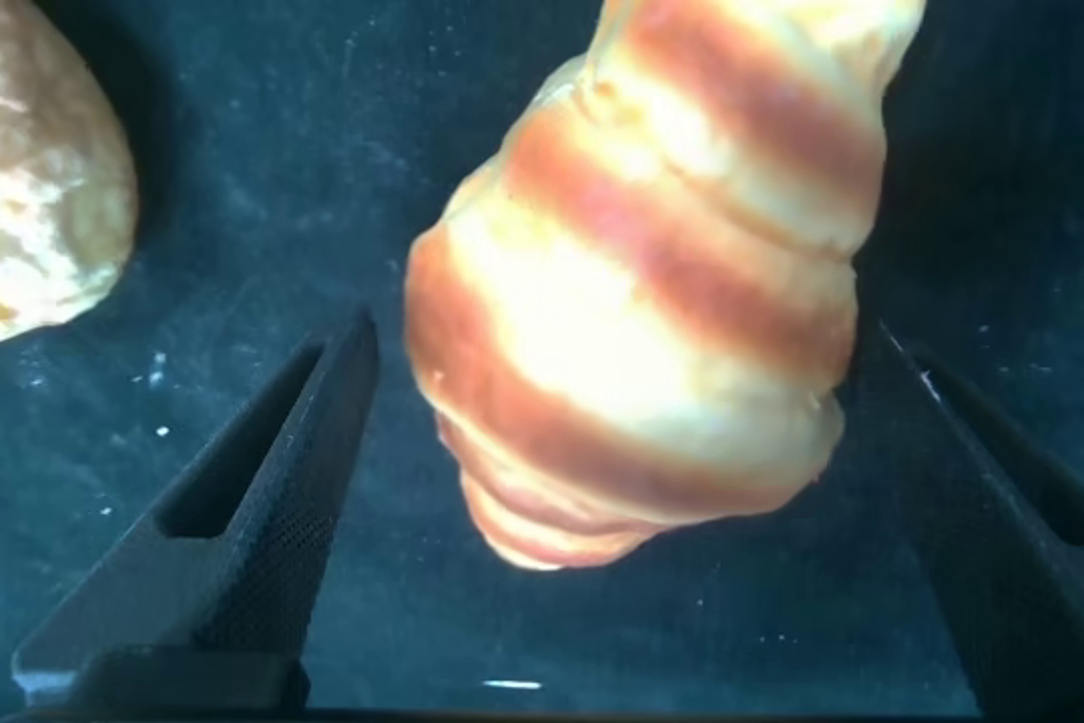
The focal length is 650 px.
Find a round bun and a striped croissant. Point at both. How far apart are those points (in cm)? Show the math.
Round bun: at (9, 181), depth ≈ 9.9 cm
Striped croissant: at (651, 282), depth ≈ 8.9 cm
Gap across the image ≈ 9.9 cm
Depth gap = 9.9 - 8.9 = 1.0 cm
Total distance = √(gap across the image² + depth gap²) = √(9.9² + 1.0²) = 10.0 cm
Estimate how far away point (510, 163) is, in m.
0.098
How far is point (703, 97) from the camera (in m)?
0.083
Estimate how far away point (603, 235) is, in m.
0.089
